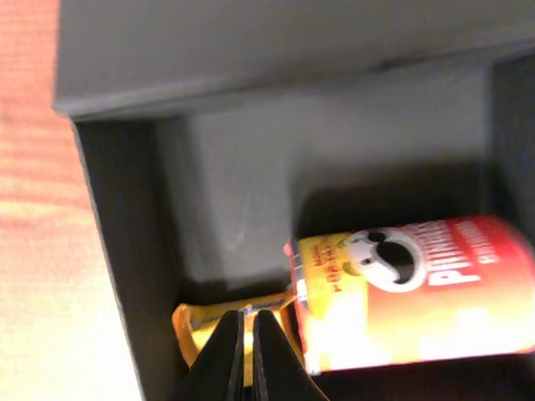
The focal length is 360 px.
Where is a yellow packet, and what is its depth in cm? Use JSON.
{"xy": [195, 319], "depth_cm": 21.9}
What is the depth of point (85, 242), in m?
0.236
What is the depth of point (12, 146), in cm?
22.5
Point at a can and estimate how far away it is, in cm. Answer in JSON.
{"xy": [424, 291], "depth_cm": 15.6}
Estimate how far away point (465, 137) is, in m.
0.198
